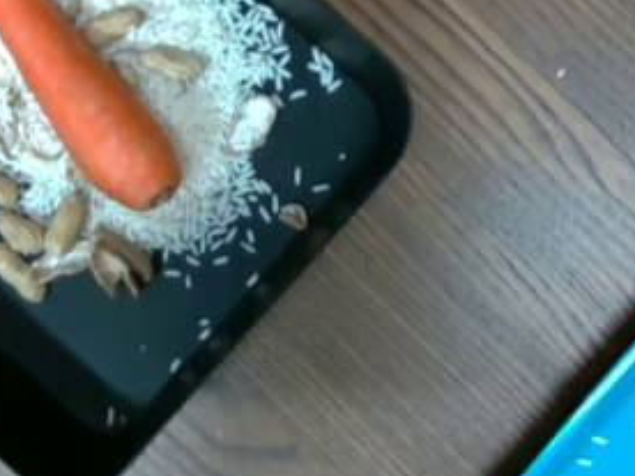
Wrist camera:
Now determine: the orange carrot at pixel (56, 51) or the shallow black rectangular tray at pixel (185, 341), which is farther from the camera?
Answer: shallow black rectangular tray
